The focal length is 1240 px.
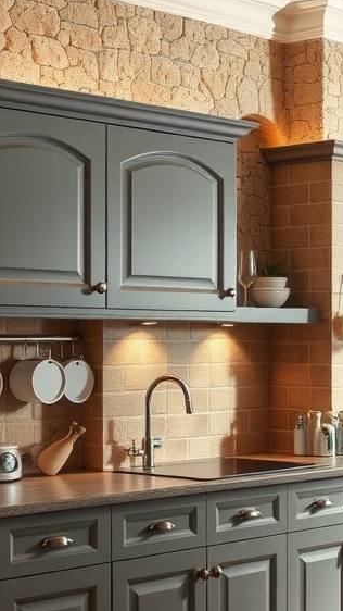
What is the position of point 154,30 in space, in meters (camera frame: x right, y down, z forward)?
(-0.07, -1.19, 5.44)

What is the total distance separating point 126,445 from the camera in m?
5.17

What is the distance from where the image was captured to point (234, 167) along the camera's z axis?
534cm

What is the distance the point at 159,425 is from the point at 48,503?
1.40 meters

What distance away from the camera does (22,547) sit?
397 cm

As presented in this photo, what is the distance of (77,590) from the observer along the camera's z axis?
4114mm

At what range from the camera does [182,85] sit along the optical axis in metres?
5.56

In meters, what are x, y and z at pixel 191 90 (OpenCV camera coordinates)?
(0.09, -0.96, 5.59)

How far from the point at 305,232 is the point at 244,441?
1047 mm

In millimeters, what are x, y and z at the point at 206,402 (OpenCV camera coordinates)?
(161, 443, 5651)

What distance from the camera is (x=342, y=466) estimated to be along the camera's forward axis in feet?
16.8

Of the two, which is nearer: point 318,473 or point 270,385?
point 318,473

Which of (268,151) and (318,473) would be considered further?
(268,151)

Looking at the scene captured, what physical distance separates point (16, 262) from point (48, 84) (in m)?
0.91

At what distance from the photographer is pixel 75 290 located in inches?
181

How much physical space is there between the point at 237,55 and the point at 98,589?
9.11ft

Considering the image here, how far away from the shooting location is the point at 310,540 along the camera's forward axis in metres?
5.02

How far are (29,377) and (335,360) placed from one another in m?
1.72

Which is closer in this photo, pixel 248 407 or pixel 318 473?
pixel 318 473

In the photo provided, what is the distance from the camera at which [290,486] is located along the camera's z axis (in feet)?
16.2

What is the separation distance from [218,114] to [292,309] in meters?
0.96
